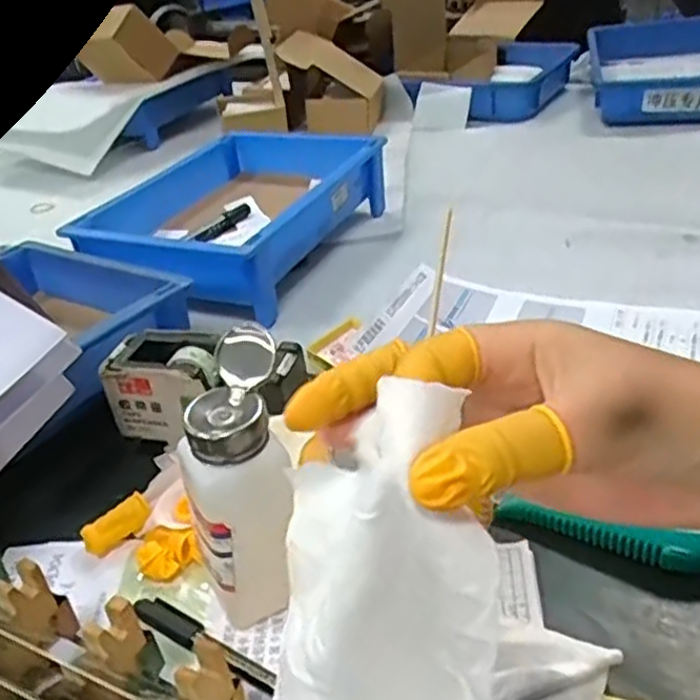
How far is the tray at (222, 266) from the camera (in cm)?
78.7
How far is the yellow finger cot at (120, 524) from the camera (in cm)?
46.4
